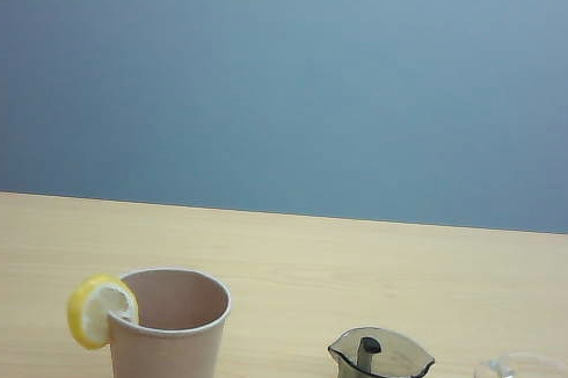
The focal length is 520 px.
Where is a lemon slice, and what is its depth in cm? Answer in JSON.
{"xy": [100, 310], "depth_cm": 28.0}
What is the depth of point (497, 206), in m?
2.034
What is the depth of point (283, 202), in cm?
186.8
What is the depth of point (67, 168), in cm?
171.2
